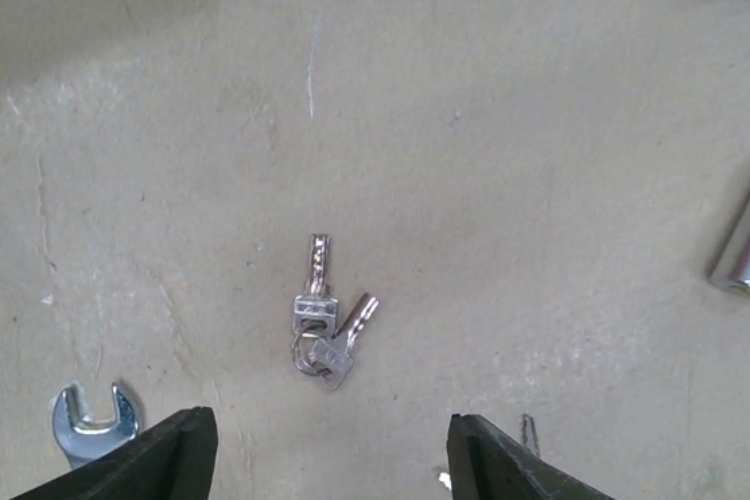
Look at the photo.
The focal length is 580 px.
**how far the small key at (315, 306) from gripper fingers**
90 millimetres

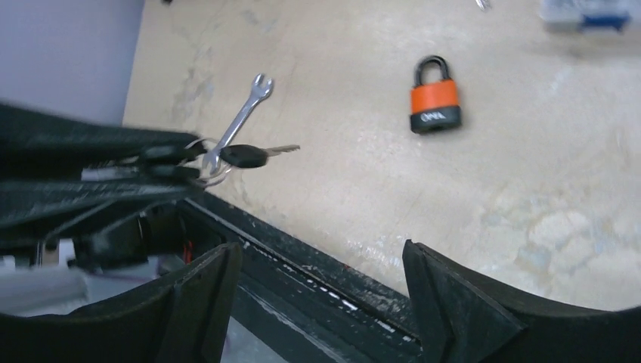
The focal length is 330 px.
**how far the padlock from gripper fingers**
202 millimetres

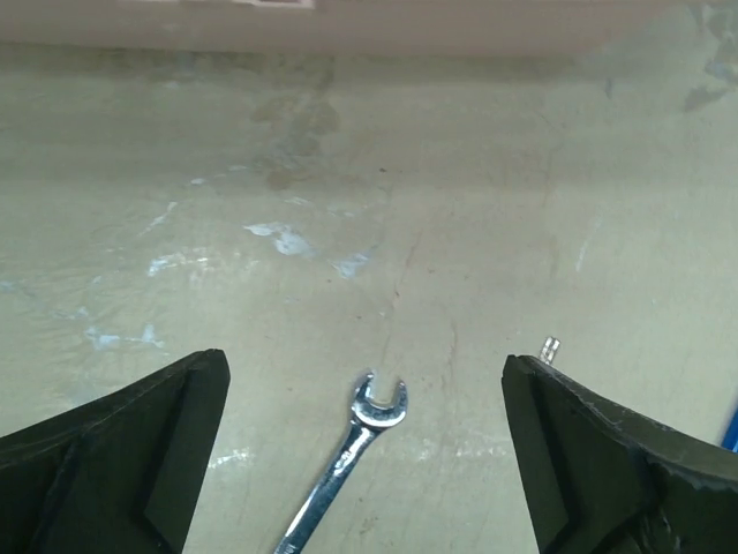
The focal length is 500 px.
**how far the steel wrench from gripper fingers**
152 millimetres

